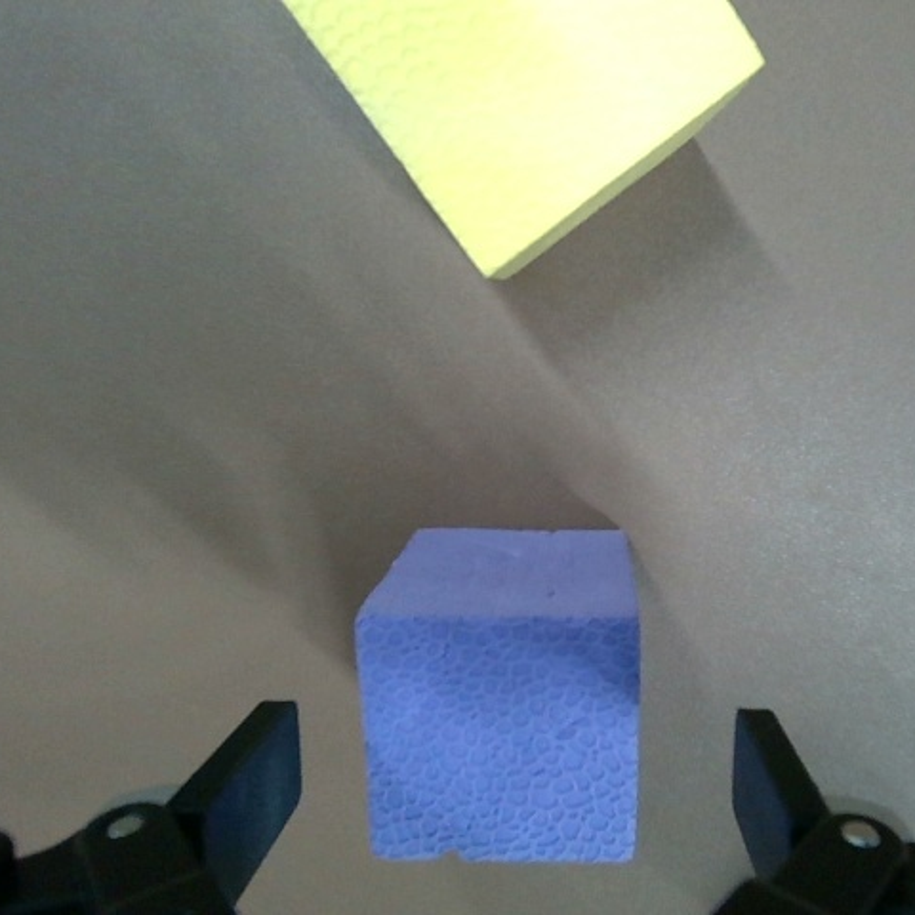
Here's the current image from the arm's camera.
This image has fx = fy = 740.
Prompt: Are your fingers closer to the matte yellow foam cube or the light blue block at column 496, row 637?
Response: light blue block

